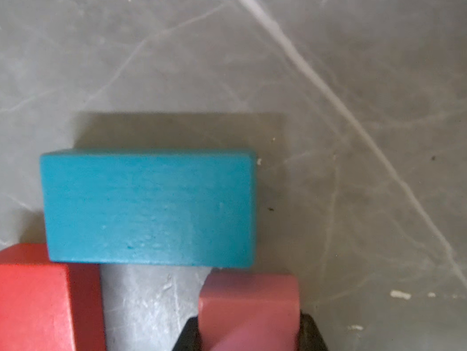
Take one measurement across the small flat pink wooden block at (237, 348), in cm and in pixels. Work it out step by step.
Actual size ~ 2.6 cm
Endpoints: (201, 348), (297, 348)
Size in pixels = 297 - 201 = 96 px
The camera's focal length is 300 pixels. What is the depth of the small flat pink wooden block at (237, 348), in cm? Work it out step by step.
Distance = focal length * actual size / size in pixels = 300 * 2.6 / 96 = 8.1 cm
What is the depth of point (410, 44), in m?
0.085
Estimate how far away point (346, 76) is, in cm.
8.7
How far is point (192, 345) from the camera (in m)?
0.081
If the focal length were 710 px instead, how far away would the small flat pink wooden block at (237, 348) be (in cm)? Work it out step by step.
Distance = focal length * actual size / size in pixels = 710 * 2.6 / 96 = 19.2 cm
